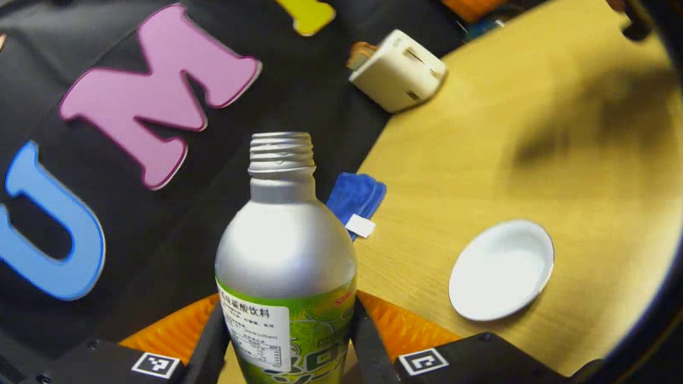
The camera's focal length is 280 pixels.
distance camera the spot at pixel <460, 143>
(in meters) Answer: 0.404 m
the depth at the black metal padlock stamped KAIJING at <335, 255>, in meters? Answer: Not in the image
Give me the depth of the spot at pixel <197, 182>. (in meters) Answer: 0.453 m
